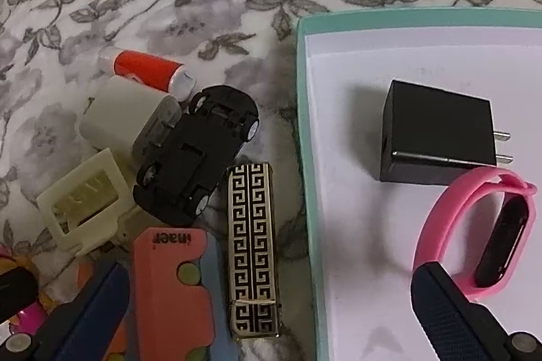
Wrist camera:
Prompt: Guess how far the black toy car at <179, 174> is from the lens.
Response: 16.4 cm

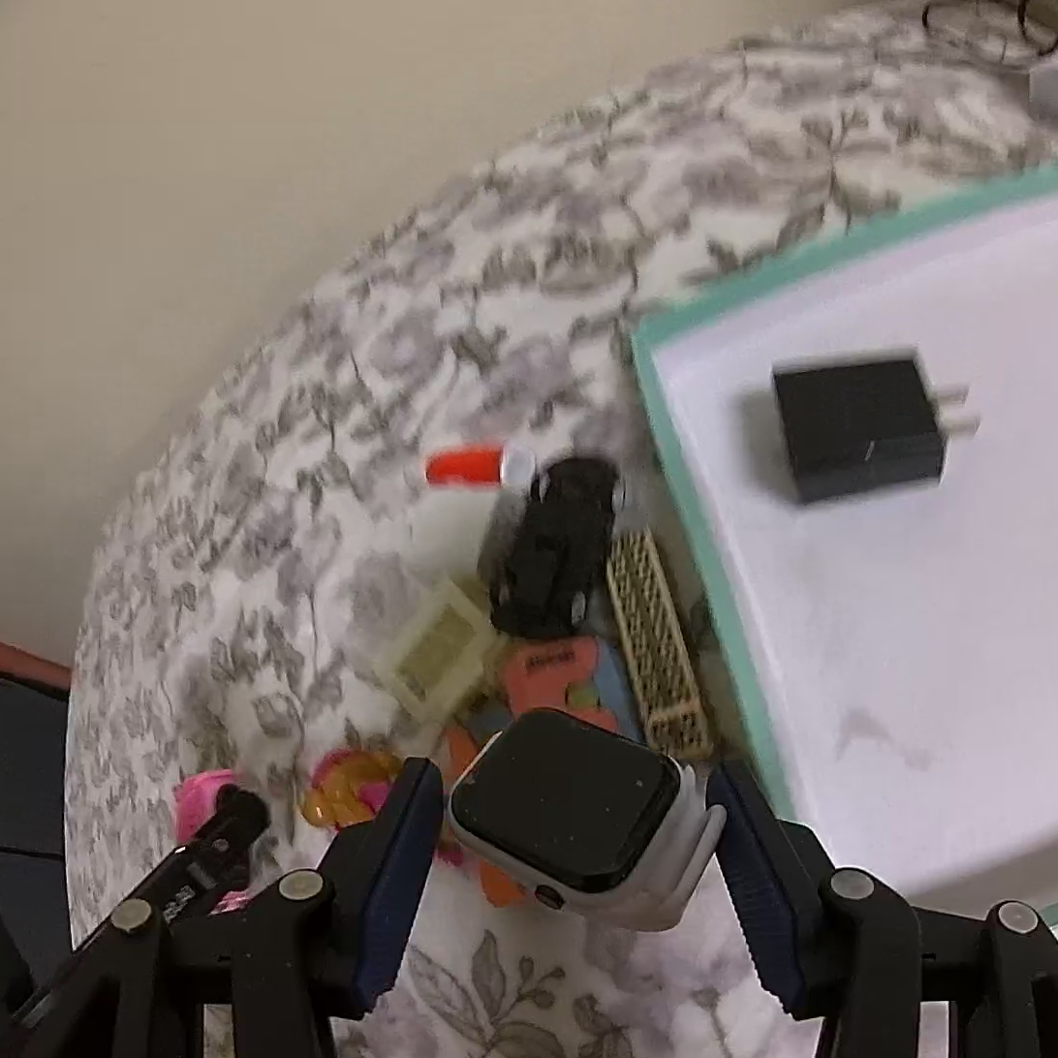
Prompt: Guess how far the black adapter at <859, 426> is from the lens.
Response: 15.5 cm

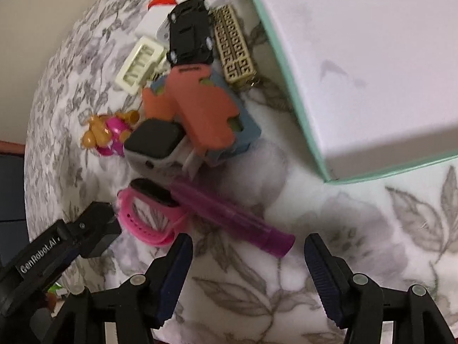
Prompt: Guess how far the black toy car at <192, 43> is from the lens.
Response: 12.8 cm

